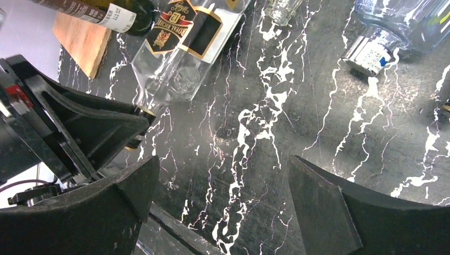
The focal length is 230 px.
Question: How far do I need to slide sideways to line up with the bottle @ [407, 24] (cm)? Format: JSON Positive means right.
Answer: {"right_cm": 13.7}

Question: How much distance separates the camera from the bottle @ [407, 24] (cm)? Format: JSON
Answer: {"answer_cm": 16.8}

